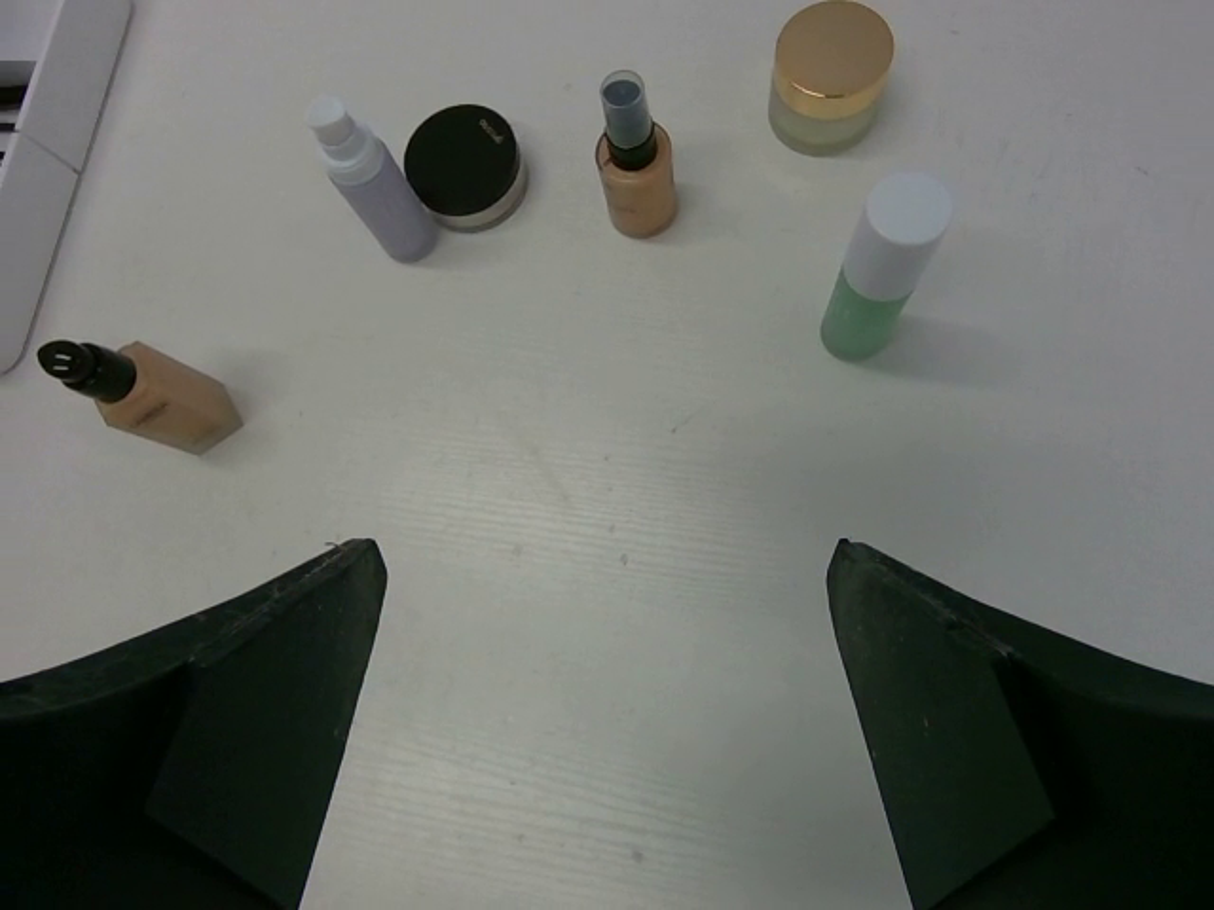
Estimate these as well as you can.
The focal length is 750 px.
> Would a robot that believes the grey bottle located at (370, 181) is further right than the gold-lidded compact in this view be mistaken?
yes
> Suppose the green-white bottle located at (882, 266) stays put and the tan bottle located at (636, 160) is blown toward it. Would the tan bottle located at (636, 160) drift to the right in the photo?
yes
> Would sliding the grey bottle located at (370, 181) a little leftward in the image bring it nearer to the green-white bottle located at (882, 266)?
no
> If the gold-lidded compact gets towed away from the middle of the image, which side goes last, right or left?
left
